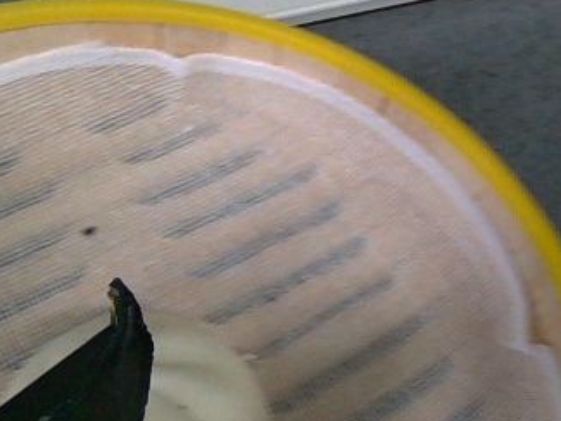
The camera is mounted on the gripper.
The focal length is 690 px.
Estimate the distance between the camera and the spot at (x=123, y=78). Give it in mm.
201 mm
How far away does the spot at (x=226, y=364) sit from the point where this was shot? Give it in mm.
175 mm
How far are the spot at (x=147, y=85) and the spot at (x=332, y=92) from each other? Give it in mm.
53 mm
